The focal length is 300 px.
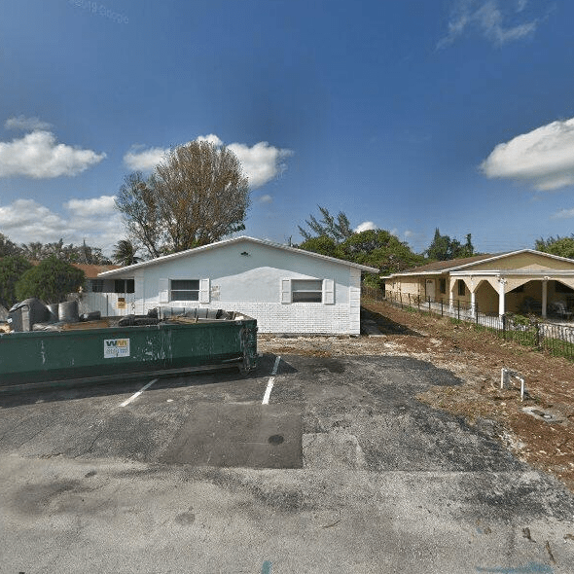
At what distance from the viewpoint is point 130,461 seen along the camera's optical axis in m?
3.92

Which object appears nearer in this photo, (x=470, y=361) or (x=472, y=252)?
(x=470, y=361)

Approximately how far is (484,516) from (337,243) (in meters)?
46.2

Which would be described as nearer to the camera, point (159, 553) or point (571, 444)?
point (159, 553)

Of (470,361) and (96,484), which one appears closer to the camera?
(96,484)

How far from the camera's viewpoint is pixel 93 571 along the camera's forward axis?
7.94 feet

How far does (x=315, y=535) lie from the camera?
2.80 metres

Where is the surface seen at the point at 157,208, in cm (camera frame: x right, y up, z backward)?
(-1162, 703, -2668)

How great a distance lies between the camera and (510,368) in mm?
8114

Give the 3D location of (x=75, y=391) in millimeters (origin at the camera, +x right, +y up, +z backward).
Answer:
(-4341, -2137, -6181)

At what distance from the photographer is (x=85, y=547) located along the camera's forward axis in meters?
2.64

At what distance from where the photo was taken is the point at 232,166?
84.1ft

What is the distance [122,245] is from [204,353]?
32817mm

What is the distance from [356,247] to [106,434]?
40601 mm

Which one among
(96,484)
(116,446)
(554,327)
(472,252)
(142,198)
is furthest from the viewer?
(472,252)

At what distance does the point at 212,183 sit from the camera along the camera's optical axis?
990 inches

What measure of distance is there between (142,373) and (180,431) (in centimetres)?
262

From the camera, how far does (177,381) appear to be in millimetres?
6770

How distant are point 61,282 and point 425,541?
16.4 meters

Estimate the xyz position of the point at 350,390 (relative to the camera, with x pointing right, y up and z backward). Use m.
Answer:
(1.33, -2.17, -6.38)

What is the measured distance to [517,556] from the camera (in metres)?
2.60

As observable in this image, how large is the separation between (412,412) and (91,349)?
20.7 feet

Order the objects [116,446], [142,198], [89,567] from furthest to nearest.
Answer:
[142,198] → [116,446] → [89,567]
